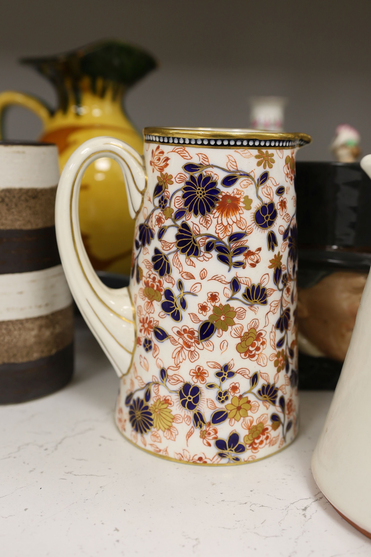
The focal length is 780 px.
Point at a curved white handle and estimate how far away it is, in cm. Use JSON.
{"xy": [77, 262], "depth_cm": 42.1}
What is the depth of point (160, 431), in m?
0.415
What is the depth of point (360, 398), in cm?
36.1
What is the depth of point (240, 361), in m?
0.403
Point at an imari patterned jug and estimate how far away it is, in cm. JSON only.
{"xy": [197, 292], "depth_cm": 39.5}
